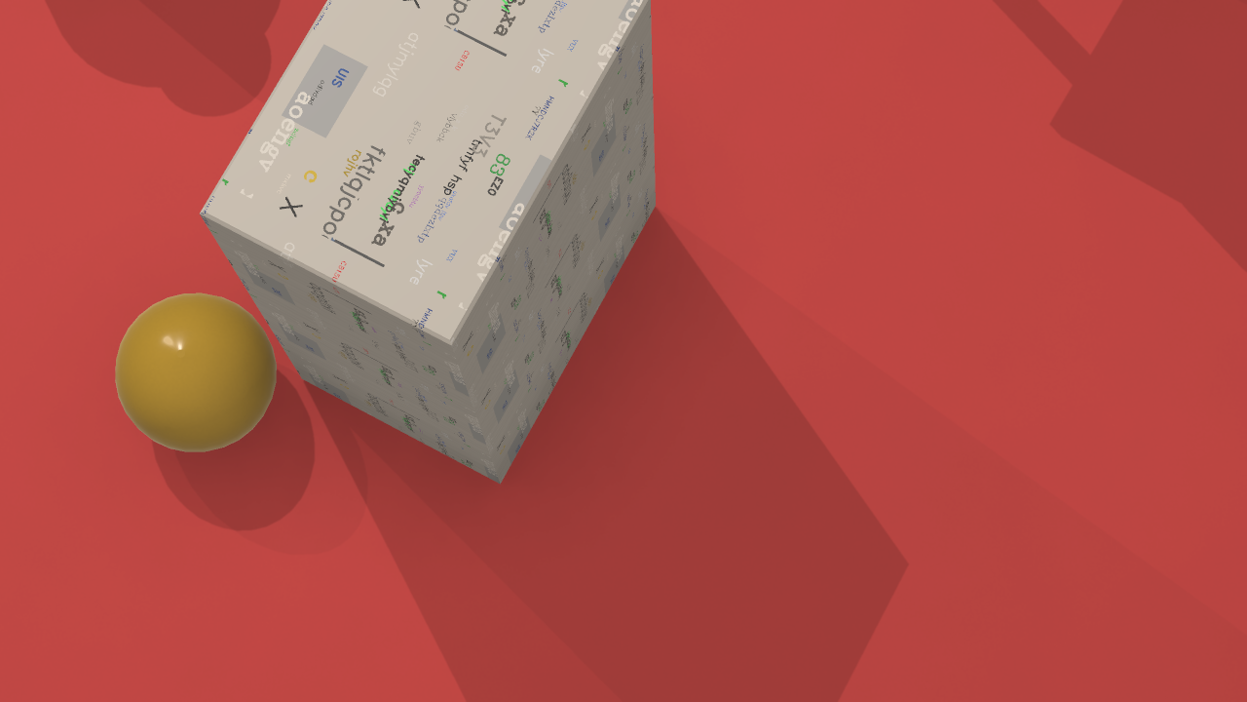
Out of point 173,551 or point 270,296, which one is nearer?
point 270,296

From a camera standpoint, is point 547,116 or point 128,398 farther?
point 128,398

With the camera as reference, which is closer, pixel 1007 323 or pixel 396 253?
pixel 396 253

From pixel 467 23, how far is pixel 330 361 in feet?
0.400

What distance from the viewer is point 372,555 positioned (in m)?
0.689

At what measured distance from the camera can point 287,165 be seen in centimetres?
55.1

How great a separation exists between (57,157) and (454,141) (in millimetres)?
208

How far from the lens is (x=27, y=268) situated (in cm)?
71.1

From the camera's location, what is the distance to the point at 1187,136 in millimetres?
714

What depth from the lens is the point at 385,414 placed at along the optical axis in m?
0.683

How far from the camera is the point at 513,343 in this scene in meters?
0.609

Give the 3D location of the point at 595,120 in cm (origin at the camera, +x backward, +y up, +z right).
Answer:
(-57.0, 5.2, -0.6)

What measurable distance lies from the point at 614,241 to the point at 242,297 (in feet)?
0.362

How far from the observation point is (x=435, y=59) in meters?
0.556

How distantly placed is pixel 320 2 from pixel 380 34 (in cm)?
17.7

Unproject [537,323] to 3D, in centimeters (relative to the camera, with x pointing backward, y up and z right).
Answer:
(-62.5, 0.7, -2.1)

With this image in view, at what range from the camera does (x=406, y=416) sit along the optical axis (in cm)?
66.7
